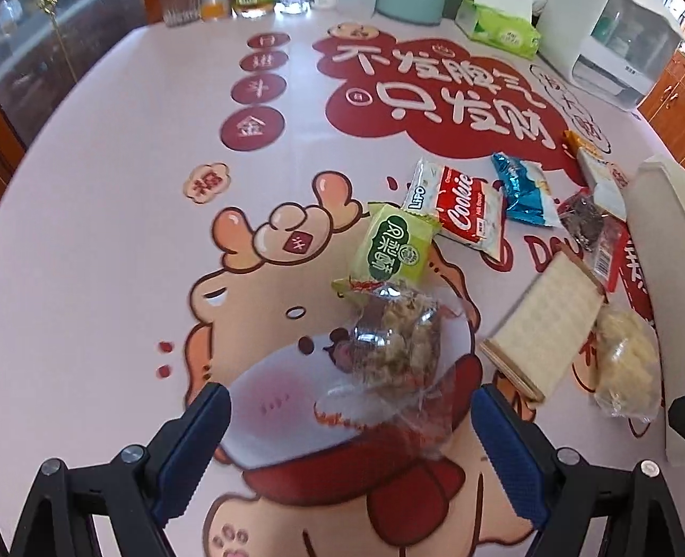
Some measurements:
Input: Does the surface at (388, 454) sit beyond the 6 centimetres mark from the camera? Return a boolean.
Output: true
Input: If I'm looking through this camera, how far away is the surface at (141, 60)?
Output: 31.1 centimetres
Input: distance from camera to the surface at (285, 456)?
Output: 14.5 centimetres
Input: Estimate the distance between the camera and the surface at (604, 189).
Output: 23.4 centimetres
